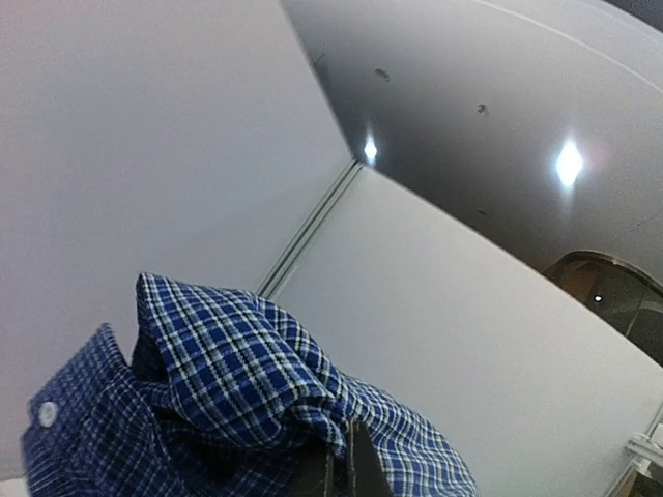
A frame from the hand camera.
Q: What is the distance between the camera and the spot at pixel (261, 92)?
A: approx. 523 millimetres
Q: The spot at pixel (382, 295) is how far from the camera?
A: approx. 818 millimetres
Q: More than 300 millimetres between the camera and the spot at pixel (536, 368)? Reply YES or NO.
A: YES
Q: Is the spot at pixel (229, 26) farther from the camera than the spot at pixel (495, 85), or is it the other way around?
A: the spot at pixel (495, 85)
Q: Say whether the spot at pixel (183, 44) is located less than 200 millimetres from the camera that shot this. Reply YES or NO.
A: NO
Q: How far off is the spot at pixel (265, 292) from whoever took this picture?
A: approx. 882 millimetres
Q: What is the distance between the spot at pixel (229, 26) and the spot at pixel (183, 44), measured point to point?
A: approx. 75 millimetres
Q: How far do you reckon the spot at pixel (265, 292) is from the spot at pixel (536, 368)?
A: approx. 686 millimetres
